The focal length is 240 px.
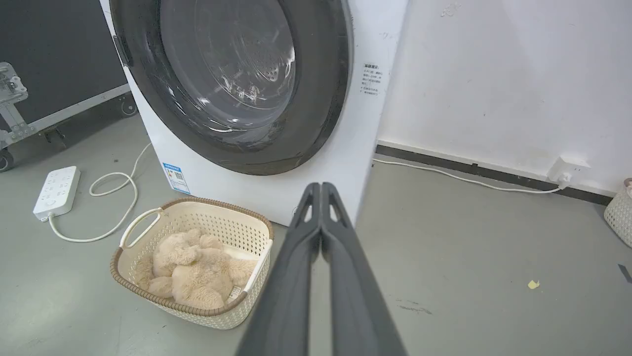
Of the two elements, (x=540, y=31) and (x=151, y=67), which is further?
(x=540, y=31)

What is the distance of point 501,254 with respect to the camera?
2.296 feet

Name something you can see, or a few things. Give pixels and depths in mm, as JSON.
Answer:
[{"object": "white wall", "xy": [493, 88], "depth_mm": 791}, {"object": "plug", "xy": [568, 171], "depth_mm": 823}]

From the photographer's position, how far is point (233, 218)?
604 millimetres

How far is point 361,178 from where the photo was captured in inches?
20.10

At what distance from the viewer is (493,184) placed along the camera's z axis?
0.945m

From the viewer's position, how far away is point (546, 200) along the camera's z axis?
2.898 feet

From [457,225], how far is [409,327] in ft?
1.279

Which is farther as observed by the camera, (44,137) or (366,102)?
(44,137)

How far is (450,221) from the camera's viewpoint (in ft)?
2.614

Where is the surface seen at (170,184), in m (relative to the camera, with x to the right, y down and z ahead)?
(-0.475, 0.029, 0.785)

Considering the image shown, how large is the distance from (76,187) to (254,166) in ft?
2.563

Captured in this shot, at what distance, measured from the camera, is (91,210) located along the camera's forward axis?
755 millimetres

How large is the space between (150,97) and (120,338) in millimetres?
527

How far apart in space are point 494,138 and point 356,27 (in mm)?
804

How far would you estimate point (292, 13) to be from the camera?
1.151ft

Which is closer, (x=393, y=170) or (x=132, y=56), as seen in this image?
(x=132, y=56)

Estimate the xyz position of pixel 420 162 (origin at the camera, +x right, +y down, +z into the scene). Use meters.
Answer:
(0.449, -0.054, 1.030)
